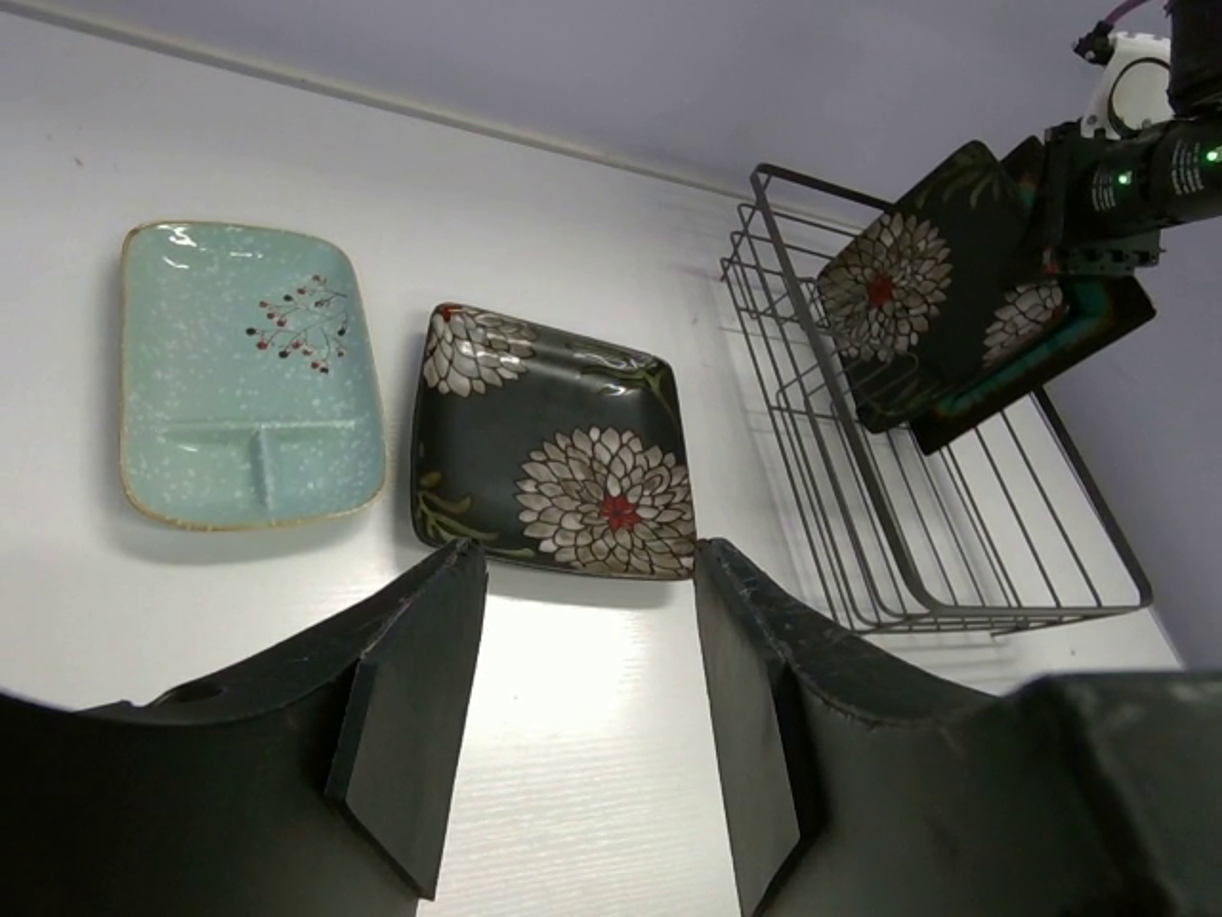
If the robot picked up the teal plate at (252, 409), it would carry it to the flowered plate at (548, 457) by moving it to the right in the frame.
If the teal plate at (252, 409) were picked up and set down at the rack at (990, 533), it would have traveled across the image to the right.
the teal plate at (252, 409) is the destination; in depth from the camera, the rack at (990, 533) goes closer
